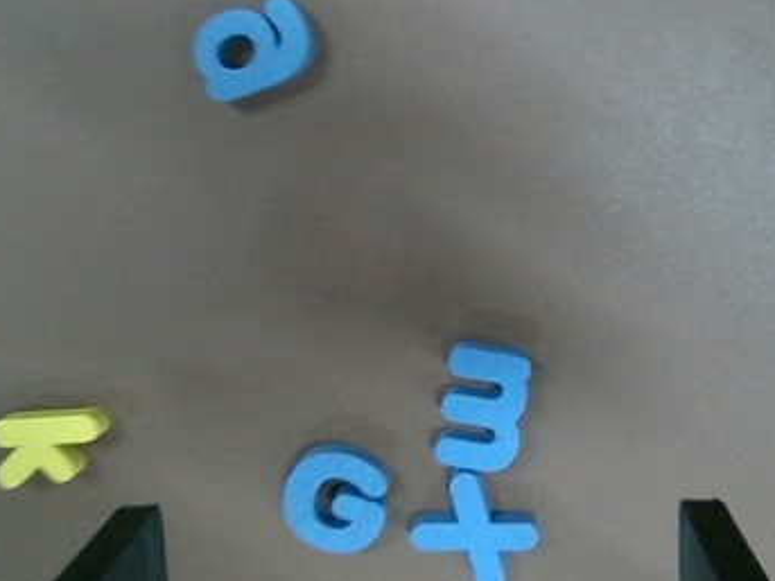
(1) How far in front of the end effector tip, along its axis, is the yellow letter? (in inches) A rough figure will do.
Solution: 4
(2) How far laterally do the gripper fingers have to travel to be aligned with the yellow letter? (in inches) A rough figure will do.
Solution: left by 5
